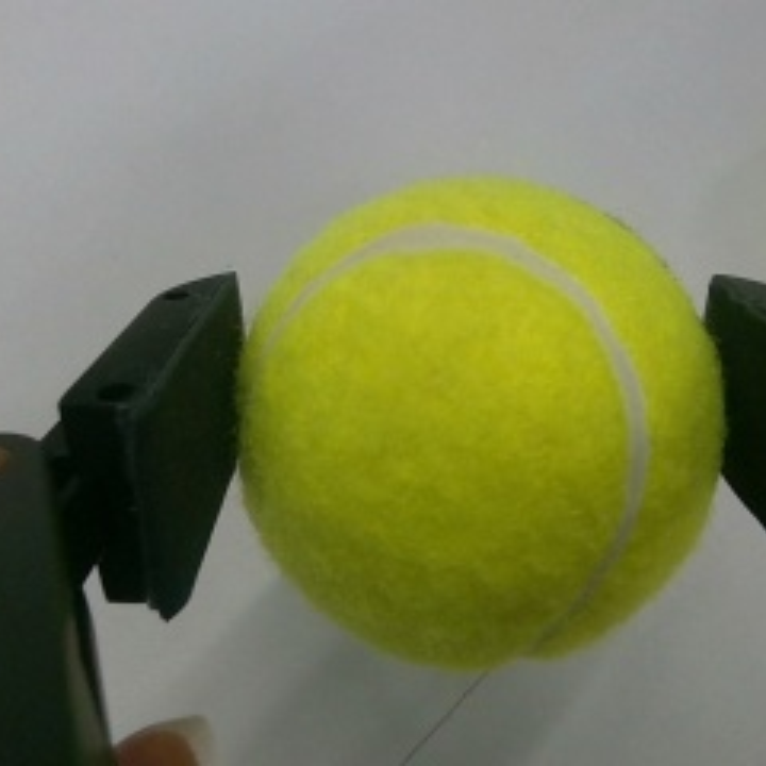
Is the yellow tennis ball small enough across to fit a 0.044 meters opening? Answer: no
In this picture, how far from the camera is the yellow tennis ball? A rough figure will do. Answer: approximately 0.08 meters
